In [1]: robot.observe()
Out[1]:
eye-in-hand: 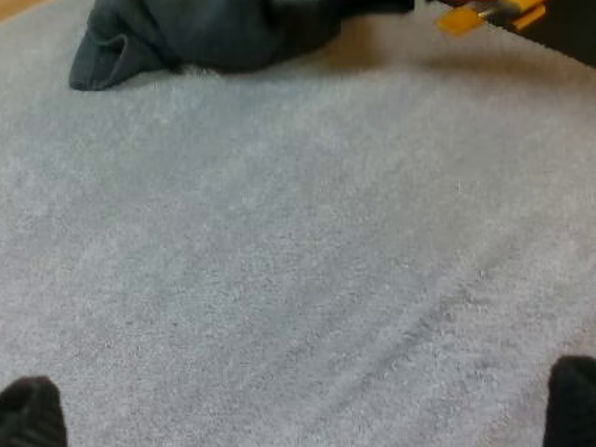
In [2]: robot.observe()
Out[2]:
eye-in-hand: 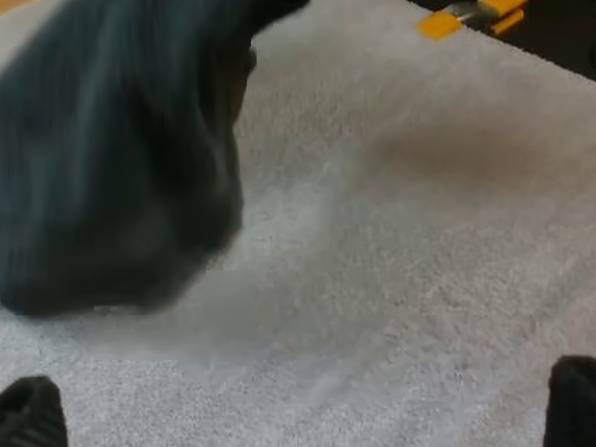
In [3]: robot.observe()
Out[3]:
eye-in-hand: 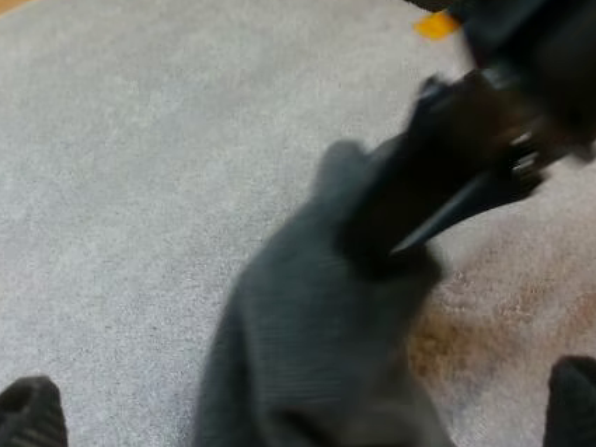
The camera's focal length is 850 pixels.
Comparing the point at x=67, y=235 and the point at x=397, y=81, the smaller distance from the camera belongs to the point at x=67, y=235.
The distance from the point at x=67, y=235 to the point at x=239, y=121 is 16 cm.
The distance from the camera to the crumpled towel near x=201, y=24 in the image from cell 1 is 63 cm.
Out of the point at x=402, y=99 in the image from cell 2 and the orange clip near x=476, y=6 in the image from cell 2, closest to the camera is the point at x=402, y=99 in the image from cell 2.
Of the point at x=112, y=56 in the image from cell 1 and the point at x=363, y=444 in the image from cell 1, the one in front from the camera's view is the point at x=363, y=444 in the image from cell 1.
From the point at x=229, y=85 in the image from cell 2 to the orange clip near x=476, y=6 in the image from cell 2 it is 46 cm.
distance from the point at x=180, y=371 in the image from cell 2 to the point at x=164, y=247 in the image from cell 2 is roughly 7 cm
